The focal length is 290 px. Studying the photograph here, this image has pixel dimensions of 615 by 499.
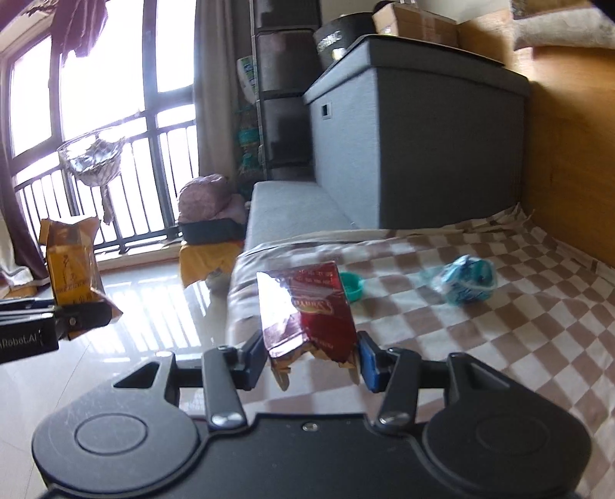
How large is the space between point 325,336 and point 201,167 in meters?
1.694

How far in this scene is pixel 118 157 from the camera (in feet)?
3.475

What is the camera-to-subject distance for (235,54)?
1.258 meters

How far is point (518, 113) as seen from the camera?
403 millimetres

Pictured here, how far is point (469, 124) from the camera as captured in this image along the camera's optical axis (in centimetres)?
40.5

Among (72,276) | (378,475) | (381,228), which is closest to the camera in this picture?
(378,475)

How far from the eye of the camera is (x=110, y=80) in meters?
1.272

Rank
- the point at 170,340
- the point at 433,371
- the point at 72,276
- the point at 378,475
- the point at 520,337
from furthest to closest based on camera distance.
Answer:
the point at 170,340
the point at 520,337
the point at 72,276
the point at 433,371
the point at 378,475

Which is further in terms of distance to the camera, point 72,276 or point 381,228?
point 381,228

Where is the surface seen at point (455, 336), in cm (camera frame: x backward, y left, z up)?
(-26.5, -14.6, -7.2)

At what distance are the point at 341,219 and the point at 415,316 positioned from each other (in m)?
0.380

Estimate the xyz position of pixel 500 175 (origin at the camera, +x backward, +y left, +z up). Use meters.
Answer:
(-0.457, -0.365, 0.180)

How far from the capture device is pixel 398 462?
1.68 inches

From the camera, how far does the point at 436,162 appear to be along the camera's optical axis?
1.409 ft

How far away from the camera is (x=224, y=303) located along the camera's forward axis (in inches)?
52.48

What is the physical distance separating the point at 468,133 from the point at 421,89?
119 mm

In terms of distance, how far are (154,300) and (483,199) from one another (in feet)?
5.071

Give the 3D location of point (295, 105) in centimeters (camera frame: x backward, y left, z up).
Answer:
(-100.1, 7.5, 63.6)

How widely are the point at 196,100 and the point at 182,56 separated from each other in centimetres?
40.2

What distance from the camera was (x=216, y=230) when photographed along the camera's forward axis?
1.246m

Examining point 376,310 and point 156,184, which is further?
point 156,184

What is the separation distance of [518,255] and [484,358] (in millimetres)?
284
